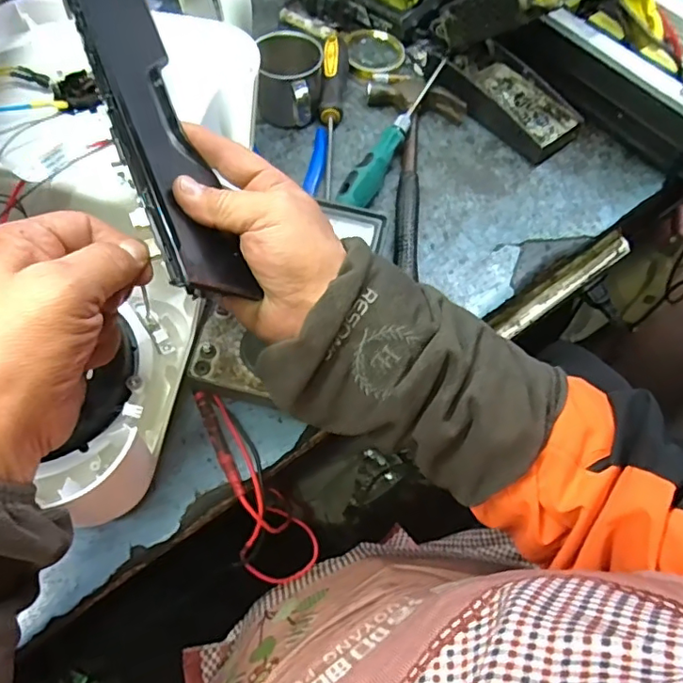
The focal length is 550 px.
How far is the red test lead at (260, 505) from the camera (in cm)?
44.2
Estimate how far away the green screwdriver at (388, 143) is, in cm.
53.8
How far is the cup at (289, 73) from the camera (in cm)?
54.0
